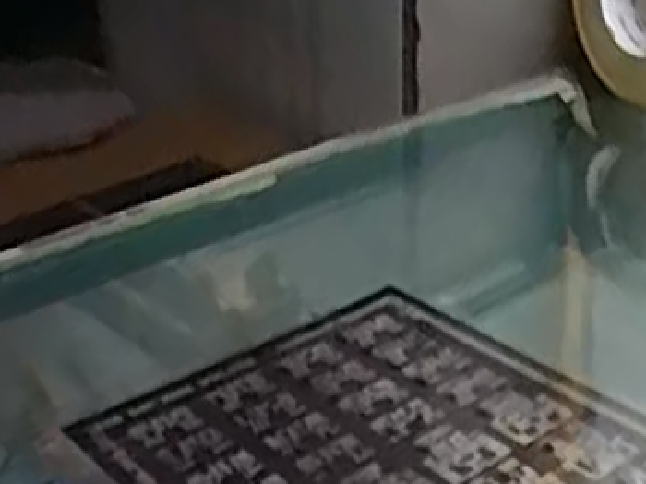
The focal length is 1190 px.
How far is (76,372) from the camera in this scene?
29.13 inches

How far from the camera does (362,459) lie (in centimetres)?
45.8

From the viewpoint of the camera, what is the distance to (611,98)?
0.865 metres

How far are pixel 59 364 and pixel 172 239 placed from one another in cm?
10.9

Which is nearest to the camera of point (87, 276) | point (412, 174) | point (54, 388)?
point (87, 276)

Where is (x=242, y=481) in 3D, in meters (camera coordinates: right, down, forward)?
(-0.030, 0.090, 0.446)

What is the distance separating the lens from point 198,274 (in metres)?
0.736

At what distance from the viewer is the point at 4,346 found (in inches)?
24.84

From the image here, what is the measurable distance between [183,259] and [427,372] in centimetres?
24.1

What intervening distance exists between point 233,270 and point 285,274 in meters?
0.054

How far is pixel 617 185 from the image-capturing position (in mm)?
915

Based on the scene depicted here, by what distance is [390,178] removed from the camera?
0.802m

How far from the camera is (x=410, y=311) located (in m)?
0.556

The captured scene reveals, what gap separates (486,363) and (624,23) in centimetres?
40.1

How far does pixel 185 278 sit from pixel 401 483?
31.8 centimetres

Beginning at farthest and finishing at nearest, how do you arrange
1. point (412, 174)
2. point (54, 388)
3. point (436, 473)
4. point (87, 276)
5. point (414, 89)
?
point (414, 89) → point (412, 174) → point (54, 388) → point (87, 276) → point (436, 473)

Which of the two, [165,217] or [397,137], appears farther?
[397,137]

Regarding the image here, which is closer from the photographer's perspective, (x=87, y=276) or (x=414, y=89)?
(x=87, y=276)

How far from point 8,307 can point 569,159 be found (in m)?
0.467

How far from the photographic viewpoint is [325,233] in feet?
2.620

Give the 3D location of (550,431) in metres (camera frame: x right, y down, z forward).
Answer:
(0.090, 0.074, 0.467)

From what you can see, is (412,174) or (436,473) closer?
(436,473)

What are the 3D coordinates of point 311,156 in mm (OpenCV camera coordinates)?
(-7, -53, 729)
